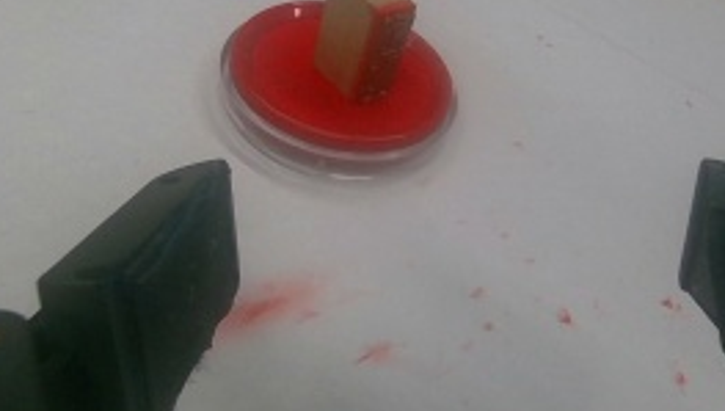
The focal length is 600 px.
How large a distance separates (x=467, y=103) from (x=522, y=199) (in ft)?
0.162

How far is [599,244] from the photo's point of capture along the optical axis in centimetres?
19.6

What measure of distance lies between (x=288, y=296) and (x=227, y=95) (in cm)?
7.0

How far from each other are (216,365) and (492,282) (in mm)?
80

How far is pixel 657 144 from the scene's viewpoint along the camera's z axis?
9.44 inches

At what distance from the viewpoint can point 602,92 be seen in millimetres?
256

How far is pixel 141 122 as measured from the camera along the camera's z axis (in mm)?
188

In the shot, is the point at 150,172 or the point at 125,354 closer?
the point at 125,354

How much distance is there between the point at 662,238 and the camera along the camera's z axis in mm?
204

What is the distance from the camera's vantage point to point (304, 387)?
0.145 meters

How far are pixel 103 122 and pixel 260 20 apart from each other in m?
0.062

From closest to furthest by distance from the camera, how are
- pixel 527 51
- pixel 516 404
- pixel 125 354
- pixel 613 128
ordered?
pixel 125 354 → pixel 516 404 → pixel 613 128 → pixel 527 51

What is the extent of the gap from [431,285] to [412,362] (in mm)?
25

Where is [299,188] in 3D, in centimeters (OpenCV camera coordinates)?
(-1.9, -0.5, 18.4)

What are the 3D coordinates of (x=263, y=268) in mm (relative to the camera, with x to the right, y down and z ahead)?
(-26, 17, 163)

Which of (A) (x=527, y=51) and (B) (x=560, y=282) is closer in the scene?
(B) (x=560, y=282)

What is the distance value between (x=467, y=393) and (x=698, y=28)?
279 millimetres

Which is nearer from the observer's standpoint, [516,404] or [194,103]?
[516,404]

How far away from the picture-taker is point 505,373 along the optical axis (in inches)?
6.22

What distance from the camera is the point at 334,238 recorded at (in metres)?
0.175

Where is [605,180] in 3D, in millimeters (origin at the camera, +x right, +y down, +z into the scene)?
(91, -9, 218)

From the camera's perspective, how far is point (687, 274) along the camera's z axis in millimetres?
91

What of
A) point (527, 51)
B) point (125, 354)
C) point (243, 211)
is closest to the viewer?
point (125, 354)
